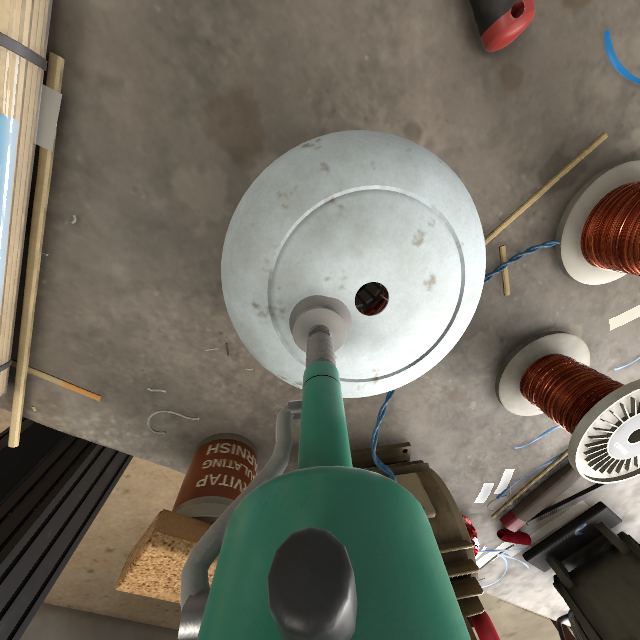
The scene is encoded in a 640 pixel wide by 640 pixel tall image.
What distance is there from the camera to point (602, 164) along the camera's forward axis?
27.4 centimetres

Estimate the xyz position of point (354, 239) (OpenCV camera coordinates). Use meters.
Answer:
(0.022, -0.050, 0.171)

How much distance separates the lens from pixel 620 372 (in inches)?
14.98

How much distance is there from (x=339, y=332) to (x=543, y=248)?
0.905ft

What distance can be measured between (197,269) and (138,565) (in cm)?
24.5

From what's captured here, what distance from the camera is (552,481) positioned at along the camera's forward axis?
43.5 cm

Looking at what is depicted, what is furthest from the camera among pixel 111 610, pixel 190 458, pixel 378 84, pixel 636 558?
pixel 111 610

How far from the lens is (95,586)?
1.547 metres

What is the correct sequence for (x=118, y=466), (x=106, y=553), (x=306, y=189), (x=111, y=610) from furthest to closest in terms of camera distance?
(x=111, y=610) → (x=106, y=553) → (x=118, y=466) → (x=306, y=189)

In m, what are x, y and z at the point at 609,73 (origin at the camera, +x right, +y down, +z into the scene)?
(0.259, -0.221, 0.245)

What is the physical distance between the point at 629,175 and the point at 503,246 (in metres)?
0.132

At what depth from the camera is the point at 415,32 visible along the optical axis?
0.717 ft

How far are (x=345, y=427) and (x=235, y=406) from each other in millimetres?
259

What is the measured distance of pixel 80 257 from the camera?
248mm

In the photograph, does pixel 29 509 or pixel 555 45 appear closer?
pixel 555 45

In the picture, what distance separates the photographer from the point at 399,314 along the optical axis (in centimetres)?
19.2

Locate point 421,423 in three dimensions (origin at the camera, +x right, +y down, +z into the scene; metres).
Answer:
(0.137, 0.140, 0.371)

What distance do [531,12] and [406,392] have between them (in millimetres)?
351

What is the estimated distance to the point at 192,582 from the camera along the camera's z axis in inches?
2.50

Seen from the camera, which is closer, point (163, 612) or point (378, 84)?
point (378, 84)

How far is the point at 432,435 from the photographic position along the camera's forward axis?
1.252 feet

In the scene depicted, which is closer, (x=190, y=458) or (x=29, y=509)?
(x=190, y=458)

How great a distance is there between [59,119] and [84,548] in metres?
2.087
